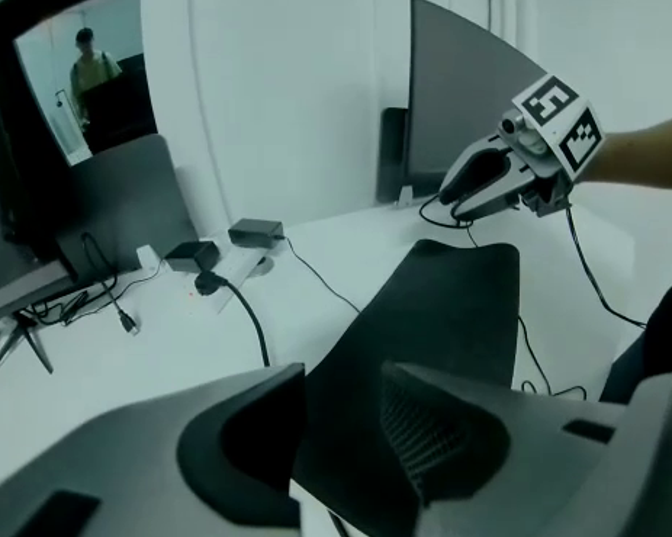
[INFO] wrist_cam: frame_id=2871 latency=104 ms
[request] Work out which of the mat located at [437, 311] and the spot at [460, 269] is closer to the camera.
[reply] mat located at [437, 311]
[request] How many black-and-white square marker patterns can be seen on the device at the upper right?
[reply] Two
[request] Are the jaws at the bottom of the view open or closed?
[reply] The jaws are open, with a gap between them.
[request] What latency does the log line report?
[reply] The log line reports a latency of 104 ms.
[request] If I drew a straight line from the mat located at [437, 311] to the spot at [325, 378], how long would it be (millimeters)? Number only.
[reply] 179
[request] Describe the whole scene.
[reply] A white desk holds a long dark mat, along with black cables and plugs on the left. An arm reaches in from the right with a gripper-like device. Dark panels stand at the back, and a person is visible in the upper left.
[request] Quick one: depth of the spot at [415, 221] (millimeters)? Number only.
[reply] 518
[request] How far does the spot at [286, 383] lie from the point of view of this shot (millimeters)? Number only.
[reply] 81
